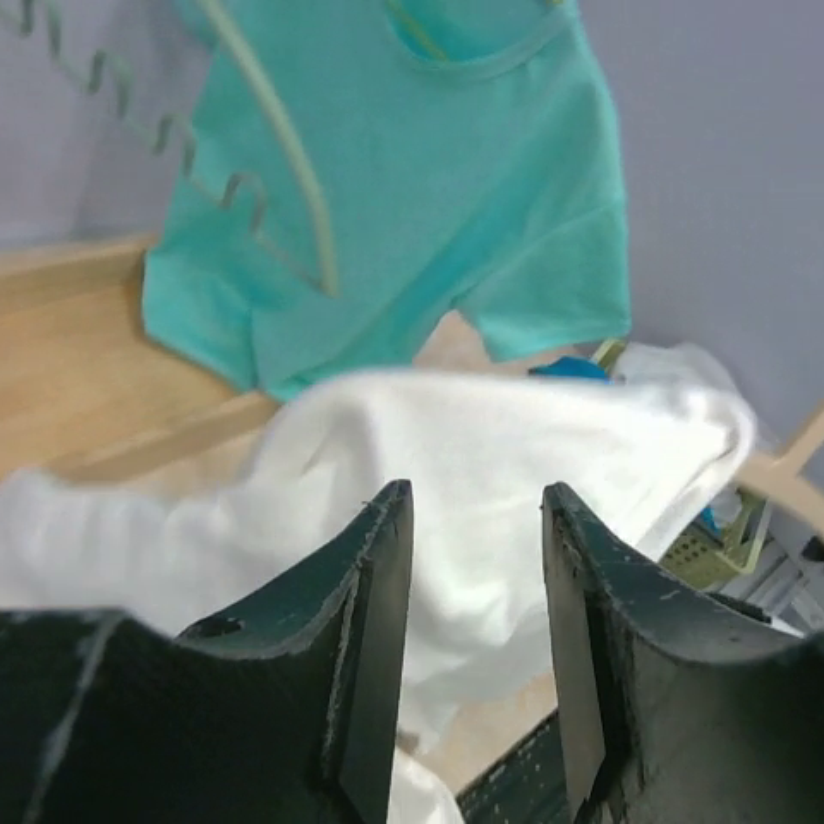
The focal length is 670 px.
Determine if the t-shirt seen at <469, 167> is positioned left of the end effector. yep
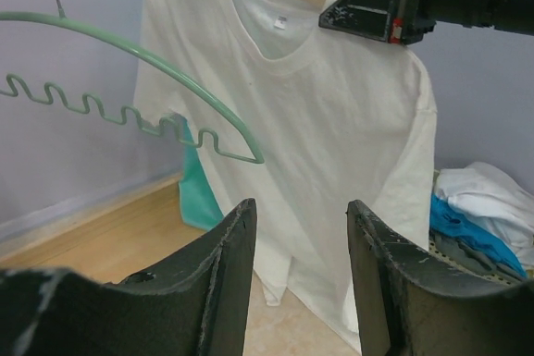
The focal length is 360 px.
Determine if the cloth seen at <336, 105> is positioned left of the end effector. nope
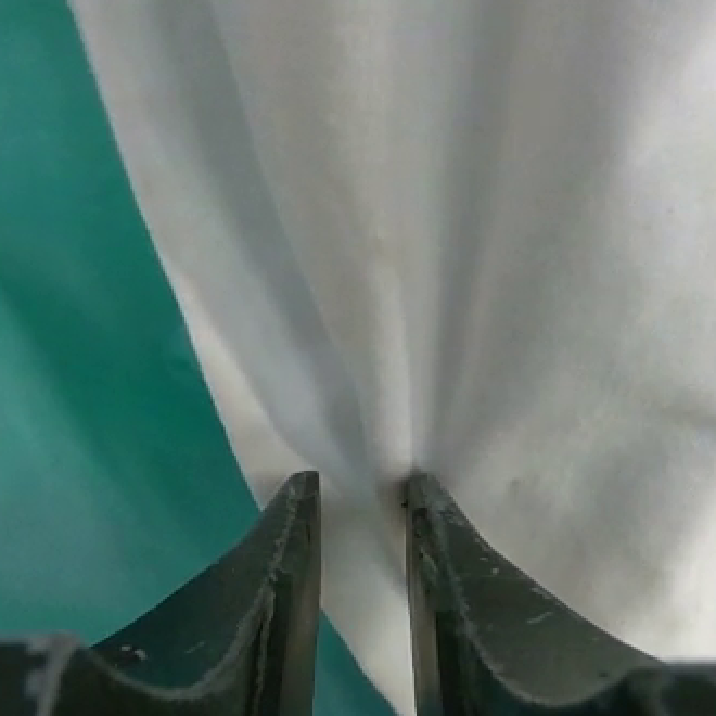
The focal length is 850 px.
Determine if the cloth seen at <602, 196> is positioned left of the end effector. nope
